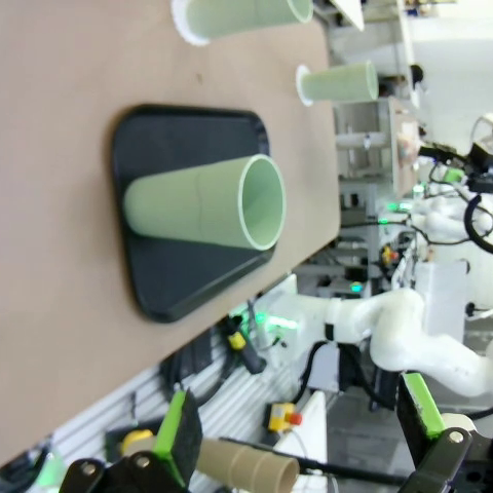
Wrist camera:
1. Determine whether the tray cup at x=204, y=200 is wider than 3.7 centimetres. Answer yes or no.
yes
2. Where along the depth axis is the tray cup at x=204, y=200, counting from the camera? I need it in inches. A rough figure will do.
13 inches
